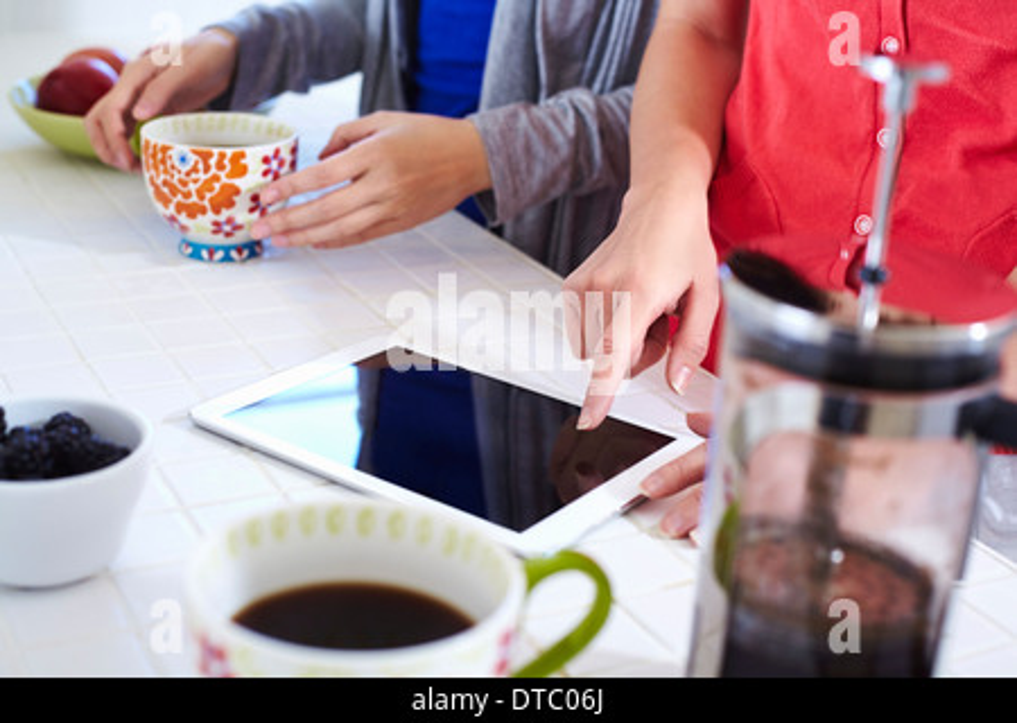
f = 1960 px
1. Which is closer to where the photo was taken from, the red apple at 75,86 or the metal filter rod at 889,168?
The metal filter rod is closer.
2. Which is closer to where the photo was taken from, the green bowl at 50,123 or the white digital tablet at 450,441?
The white digital tablet is closer.
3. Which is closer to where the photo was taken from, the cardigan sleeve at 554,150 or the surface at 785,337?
The surface at 785,337 is closer.
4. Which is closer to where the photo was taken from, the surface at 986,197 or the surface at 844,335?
The surface at 844,335 is closer.
